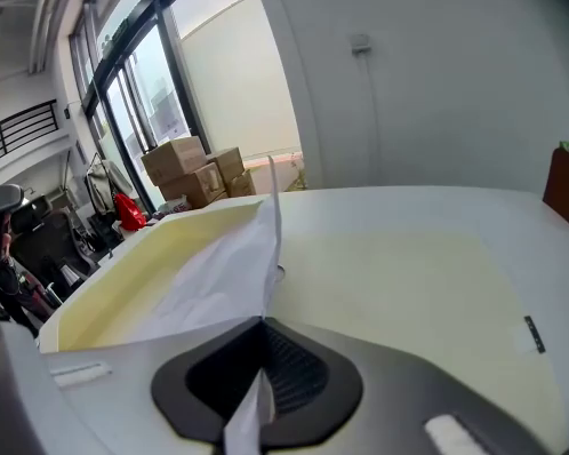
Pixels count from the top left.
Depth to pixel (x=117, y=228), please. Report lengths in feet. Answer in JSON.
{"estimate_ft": 5.9}
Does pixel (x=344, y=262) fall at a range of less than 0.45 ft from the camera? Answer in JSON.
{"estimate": false}
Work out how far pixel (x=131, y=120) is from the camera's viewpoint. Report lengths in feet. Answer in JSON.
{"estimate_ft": 4.5}
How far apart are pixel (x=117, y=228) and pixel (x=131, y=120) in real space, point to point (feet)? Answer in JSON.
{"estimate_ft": 4.9}
